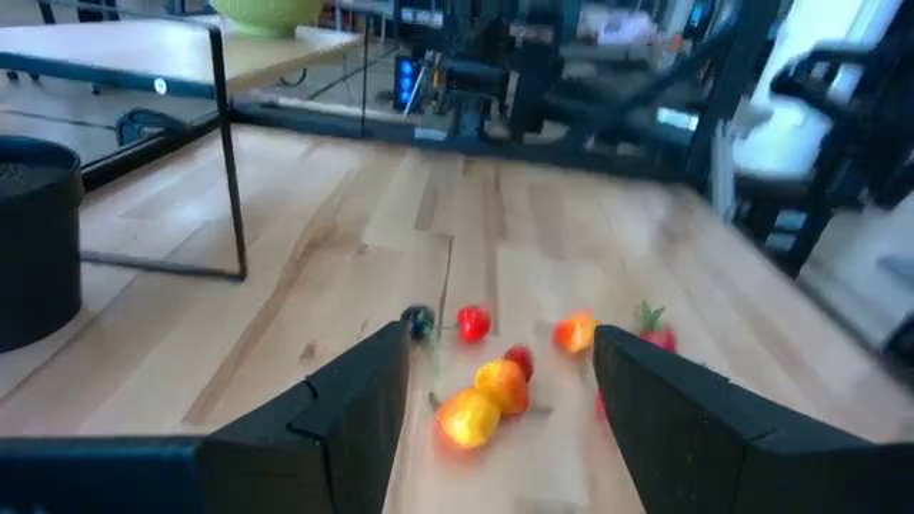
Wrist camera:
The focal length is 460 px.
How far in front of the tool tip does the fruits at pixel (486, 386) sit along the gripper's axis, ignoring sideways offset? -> 13.3 cm.
